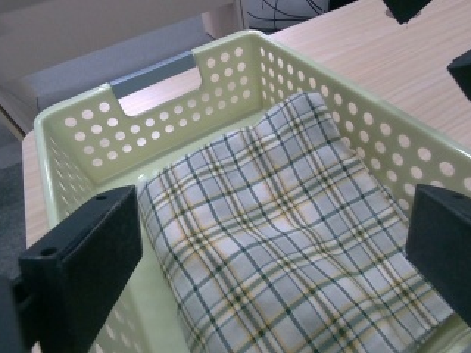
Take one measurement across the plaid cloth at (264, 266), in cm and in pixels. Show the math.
Real size ~ 14.9 cm
Edge pixels: (179, 310), (391, 203)
Size in the image = sqrt((391 - 179)**2 + (310 - 203)**2) = 237 px
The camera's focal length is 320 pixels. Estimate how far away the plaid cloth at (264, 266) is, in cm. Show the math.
Distance from the camera = focal length * real size / size in the image = 320 * 14.9 / 237 = 20.1 cm
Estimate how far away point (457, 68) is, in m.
0.12
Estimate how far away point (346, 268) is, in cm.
19.2
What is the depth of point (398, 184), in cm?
21.8
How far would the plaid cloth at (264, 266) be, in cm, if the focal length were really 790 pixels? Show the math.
Distance from the camera = focal length * real size / size in the image = 790 * 14.9 / 237 = 49.7 cm
